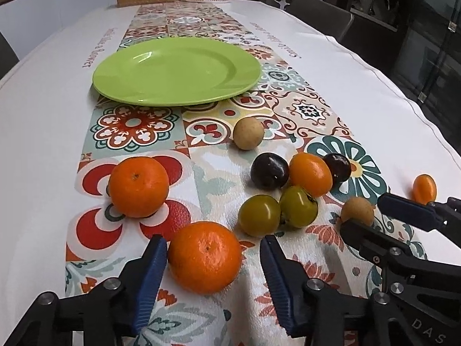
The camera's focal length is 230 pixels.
I need the width of the small tan fruit at (248, 132).
1: 2.7cm
2: 11.2cm
3: 5.5cm
4: 23.0cm
Answer:
1
What's the distance between the small tan fruit at (248, 132) and the green plate at (170, 70)?
1: 17.1cm
2: 5.9cm
3: 29.1cm
4: 10.0cm
Answer:
1
Which of the green plate or the small tan fruit at (248, 132) is the shorter distance from the camera?
1: the small tan fruit
2: the green plate
Answer:
1
